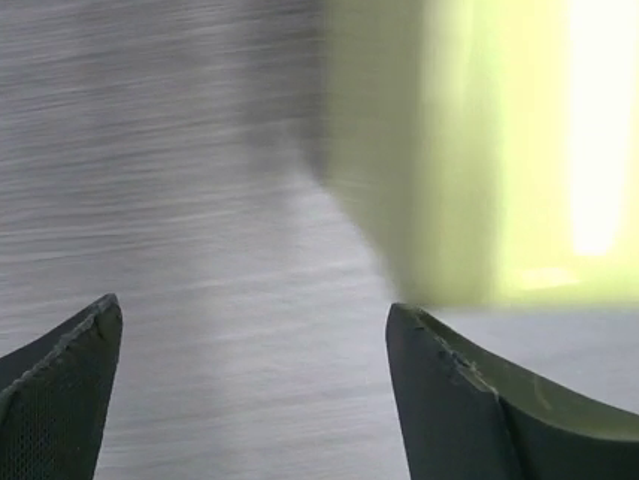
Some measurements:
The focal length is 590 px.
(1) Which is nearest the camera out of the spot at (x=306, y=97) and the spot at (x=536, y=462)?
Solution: The spot at (x=536, y=462).
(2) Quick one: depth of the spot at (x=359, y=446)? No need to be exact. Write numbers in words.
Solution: Thirty-three centimetres.
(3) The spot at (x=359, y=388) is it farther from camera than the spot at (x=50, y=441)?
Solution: Yes.
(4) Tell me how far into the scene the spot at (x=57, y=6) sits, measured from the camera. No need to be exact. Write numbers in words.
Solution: Twenty-six centimetres.
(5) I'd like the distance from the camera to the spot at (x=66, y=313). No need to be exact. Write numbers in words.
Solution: Thirty centimetres.
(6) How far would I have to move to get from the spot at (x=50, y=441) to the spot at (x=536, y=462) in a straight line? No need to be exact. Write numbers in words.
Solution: Seven centimetres.
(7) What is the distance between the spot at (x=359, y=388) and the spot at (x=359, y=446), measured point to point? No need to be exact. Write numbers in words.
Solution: Three centimetres.
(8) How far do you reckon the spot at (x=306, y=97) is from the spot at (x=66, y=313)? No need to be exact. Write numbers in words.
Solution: Seventeen centimetres.
